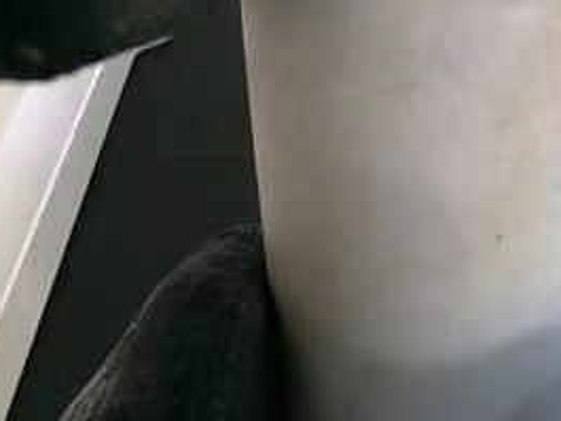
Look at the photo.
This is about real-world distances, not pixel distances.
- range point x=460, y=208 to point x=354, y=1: 2 centimetres
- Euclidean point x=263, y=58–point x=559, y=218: 3 centimetres
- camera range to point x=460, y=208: 6 centimetres
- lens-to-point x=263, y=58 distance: 7 centimetres
